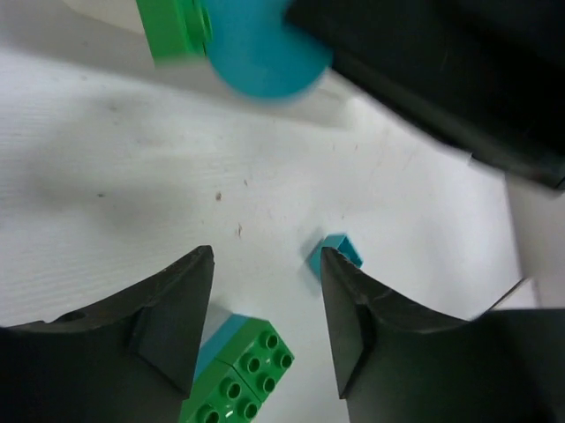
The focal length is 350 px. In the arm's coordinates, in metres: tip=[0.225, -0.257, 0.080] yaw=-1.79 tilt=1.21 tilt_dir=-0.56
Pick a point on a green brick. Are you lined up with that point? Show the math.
Green brick: at (234, 374)
Where the gripper would land, going straight down: (189, 262)
Offset right in the image ≈ 0.010 m
Offset up in the image ≈ -0.058 m
Image right, in the arm's axes = (cos(yaw), sin(yaw)) = (cos(-1.79), sin(-1.79)) = (-0.217, -0.976)
Image up, in the arm's axes = (-sin(yaw), cos(yaw)) = (0.976, -0.217)
Move = offset right × image right + offset up × image up = 0.010 × (-0.217, -0.976) + (-0.058) × (0.976, -0.217) = (-0.059, 0.003) m
Target = tip + move = (0.225, -0.257) + (-0.059, 0.003) = (0.166, -0.254) m
Length of the move = √((-0.059)² + 0.003²) = 0.059 m
Lined up (within 0.02 m)? 0.059 ≥ 0.02, so no
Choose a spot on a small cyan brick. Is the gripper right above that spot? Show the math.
Small cyan brick: at (334, 241)
Where the gripper would land, going straight down: (189, 262)
Offset right in the image ≈ 0.119 m
Offset up in the image ≈ 0.021 m
Image right, in the arm's axes = (cos(yaw), sin(yaw)) = (cos(-1.79), sin(-1.79)) = (-0.217, -0.976)
Image up, in the arm's axes = (-sin(yaw), cos(yaw)) = (0.976, -0.217)
Move = offset right × image right + offset up × image up = 0.119 × (-0.217, -0.976) + 0.021 × (0.976, -0.217) = (-0.005, -0.121) m
Target = tip + move = (0.225, -0.257) + (-0.005, -0.121) = (0.220, -0.378) m
Length of the move = √((-0.005)² + (-0.121)²) = 0.121 m
Lined up (within 0.02 m)? 0.121 ≥ 0.02, so no
